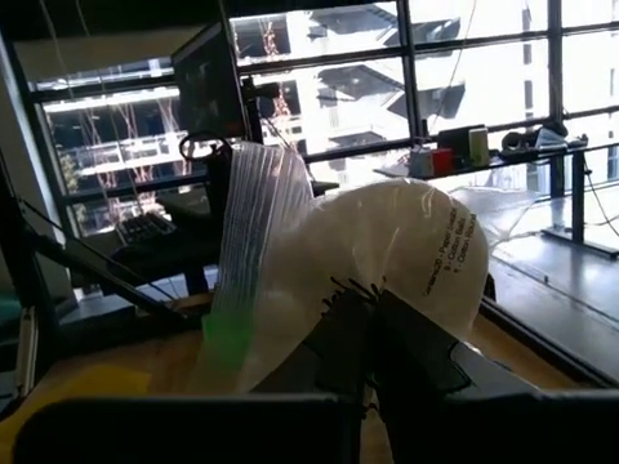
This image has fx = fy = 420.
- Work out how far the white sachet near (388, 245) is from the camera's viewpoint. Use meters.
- I'd estimate 0.110 meters.
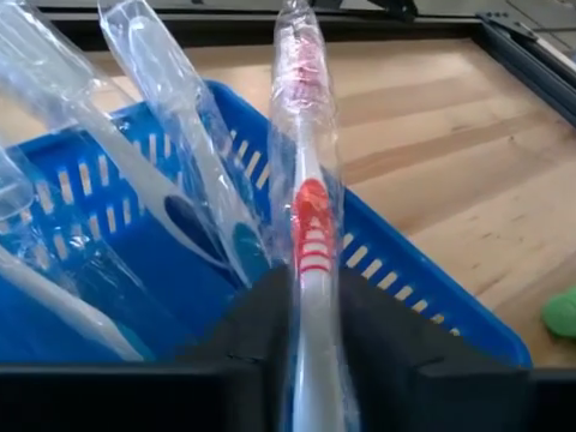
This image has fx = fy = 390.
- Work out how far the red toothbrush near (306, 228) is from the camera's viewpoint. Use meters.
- I'd estimate 0.102 meters.
